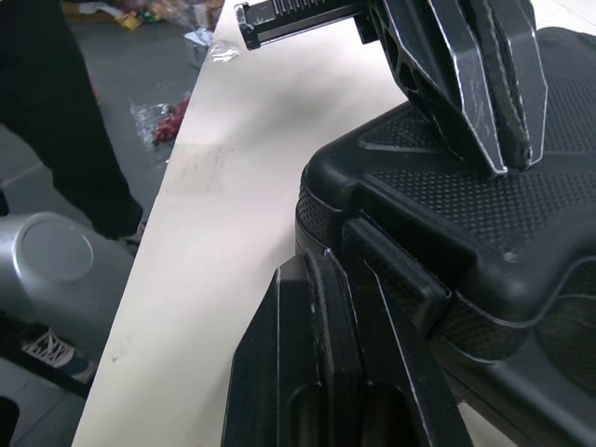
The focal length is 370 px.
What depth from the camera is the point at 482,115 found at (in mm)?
85

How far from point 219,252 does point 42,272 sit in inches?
8.09

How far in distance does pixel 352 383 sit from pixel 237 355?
19mm

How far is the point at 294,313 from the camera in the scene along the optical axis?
6.5 cm

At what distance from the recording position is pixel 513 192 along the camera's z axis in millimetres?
84

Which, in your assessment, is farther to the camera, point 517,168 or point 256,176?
point 256,176

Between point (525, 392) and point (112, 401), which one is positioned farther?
point (112, 401)

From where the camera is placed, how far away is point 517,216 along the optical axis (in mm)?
79

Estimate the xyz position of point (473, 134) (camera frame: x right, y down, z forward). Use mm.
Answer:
(42, -22, 85)

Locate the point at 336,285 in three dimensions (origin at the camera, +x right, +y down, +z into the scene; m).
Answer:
(0.008, 0.012, 0.072)

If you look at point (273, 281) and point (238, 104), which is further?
point (238, 104)

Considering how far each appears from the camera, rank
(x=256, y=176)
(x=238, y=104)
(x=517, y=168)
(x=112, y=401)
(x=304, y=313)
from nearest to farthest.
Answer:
(x=304, y=313), (x=517, y=168), (x=112, y=401), (x=256, y=176), (x=238, y=104)

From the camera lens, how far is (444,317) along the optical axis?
0.080 m

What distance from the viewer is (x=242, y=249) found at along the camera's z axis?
5.98 inches

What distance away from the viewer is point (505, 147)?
0.087 metres

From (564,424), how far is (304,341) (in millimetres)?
55

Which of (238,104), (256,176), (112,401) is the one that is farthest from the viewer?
(238,104)

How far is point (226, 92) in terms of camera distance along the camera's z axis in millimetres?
247

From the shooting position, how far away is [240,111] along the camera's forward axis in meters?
0.230

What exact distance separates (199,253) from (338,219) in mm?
75

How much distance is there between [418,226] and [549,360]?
0.130 feet

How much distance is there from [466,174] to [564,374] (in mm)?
48

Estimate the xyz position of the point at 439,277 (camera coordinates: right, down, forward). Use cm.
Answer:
(3.1, 1.1, 8.0)
